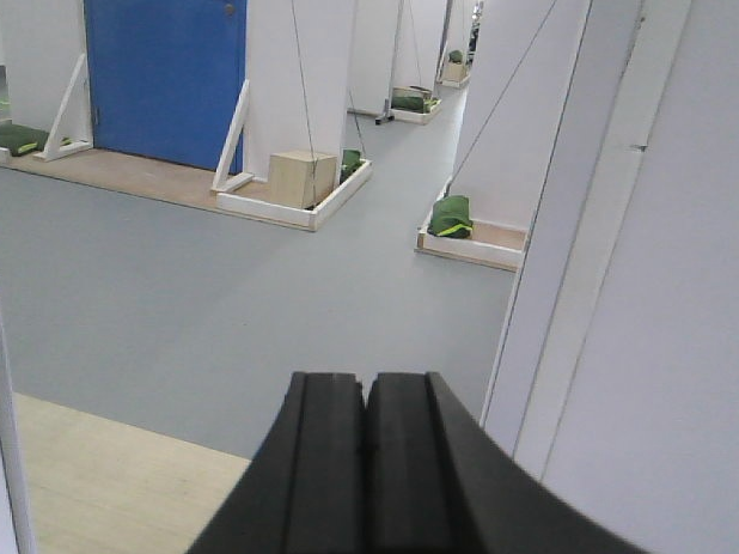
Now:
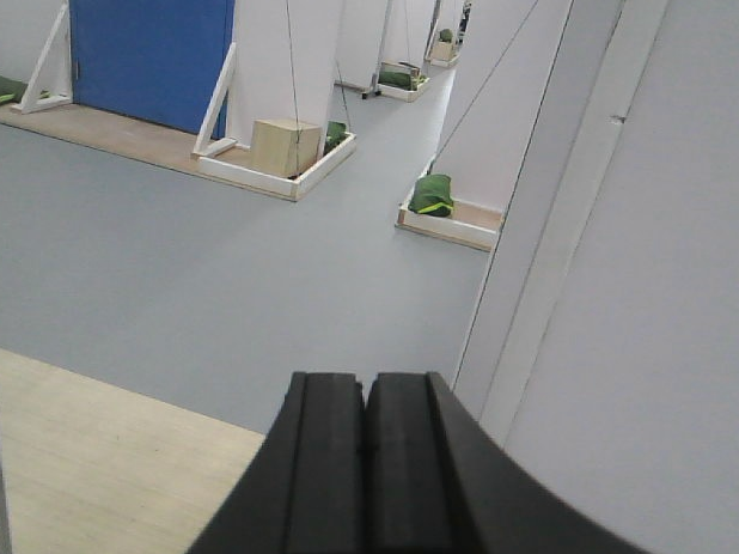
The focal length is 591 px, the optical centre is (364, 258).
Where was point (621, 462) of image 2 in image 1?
[666, 502]
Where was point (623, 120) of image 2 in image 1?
[644, 148]
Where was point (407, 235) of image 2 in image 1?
[427, 258]
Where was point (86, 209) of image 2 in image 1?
[110, 252]
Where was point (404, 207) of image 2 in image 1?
[423, 231]
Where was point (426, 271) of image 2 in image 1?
[449, 294]
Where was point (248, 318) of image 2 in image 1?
[272, 353]
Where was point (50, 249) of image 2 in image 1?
[76, 293]
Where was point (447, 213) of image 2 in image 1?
[467, 234]
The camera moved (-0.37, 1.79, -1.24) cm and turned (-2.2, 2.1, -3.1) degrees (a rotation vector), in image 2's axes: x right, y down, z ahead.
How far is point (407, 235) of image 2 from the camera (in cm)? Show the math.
Match in image 1: (427, 258)
Lens distortion: small
Corrected for the turn = (427, 258) rotated by (2.2, -2.1, 3.1) degrees = (406, 238)
Shift in y = 238 − 235 = 3 px, too small to triangulate
Depth by eye ≈ 274.2 cm
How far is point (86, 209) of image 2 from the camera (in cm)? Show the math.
Match in image 1: (110, 252)
Lens distortion: small
Corrected for the turn = (110, 252) rotated by (2.2, -2.1, 3.1) degrees = (85, 214)
Shift in y = 214 − 209 = 5 px, too small to triangulate
Depth by eye ≈ 240.7 cm
